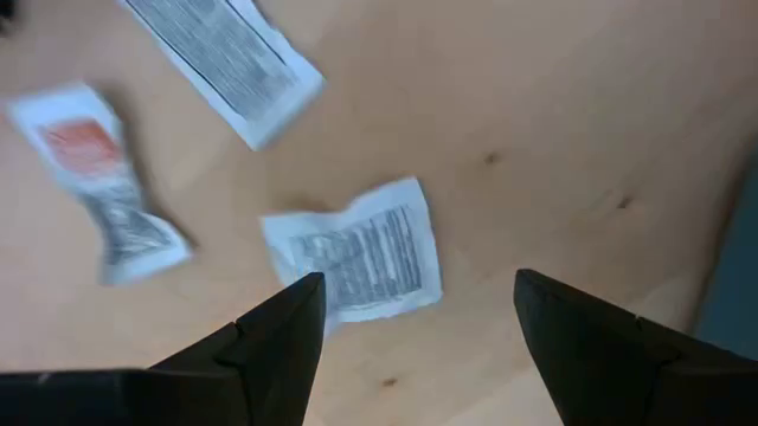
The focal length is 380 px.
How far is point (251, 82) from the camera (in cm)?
11.3
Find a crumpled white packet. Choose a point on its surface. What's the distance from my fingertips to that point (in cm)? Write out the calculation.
Where the fingertips would meet: at (417, 284), depth ≈ 11.0 cm
Crumpled white packet: at (357, 251), depth ≈ 13.3 cm
Forward = object depth − fingertip depth = 13.3 − 11.0 = 2.3 cm
Right of the fingertips ≈ -1.9 cm
Down from the fingertips ≈ -0.7 cm
Distance = √(forward² + right² + down²) = √(2.3² + (-1.9)² + (-0.7)²) = 3.1 cm
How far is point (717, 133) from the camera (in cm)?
12.1
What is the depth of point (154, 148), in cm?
12.1
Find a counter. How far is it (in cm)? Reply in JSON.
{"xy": [569, 131], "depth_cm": 12.0}
